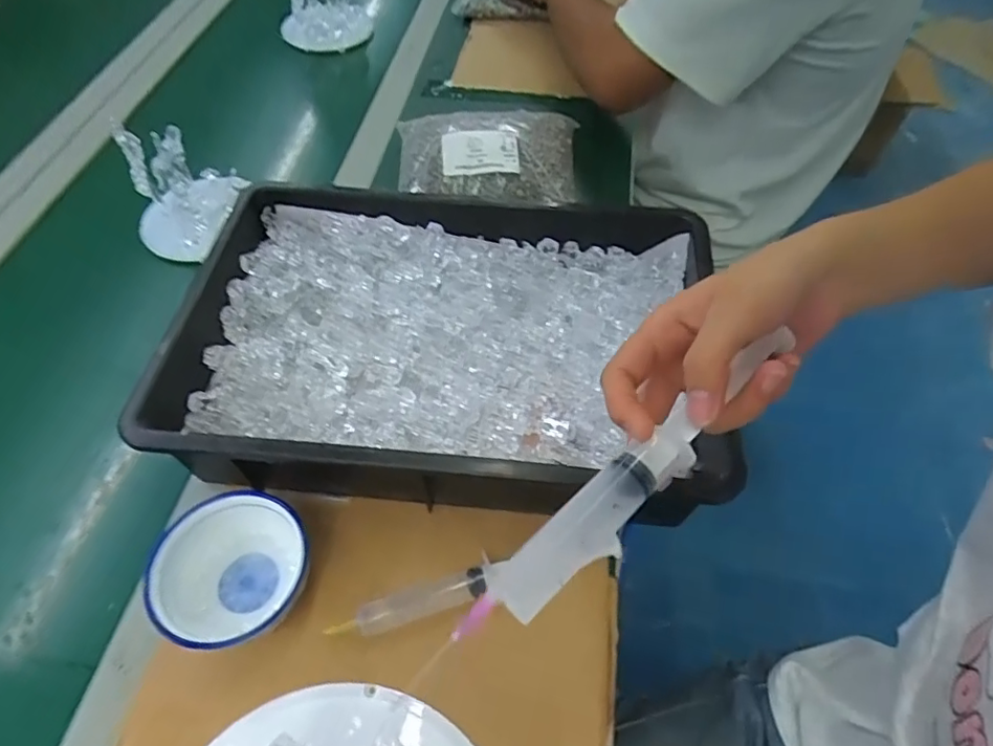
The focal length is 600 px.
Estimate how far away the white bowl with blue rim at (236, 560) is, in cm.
40.0
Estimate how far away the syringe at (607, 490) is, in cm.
24.6
